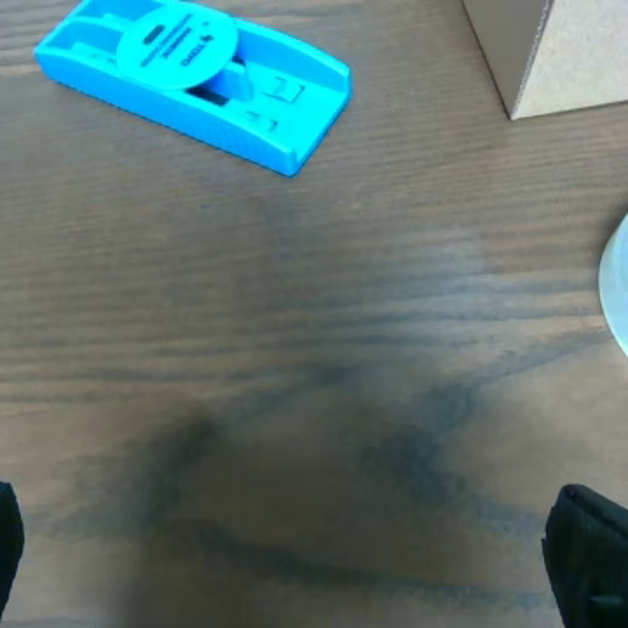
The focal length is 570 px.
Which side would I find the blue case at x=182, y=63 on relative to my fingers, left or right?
Left
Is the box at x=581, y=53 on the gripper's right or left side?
Right
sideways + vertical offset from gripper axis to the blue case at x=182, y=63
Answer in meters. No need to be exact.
0.04 m left / 0.06 m up
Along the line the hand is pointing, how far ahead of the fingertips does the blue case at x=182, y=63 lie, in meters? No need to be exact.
0.19 m
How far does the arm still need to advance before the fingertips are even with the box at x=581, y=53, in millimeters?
164 mm
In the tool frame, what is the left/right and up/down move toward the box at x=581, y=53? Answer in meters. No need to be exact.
0.12 m right / 0.07 m up
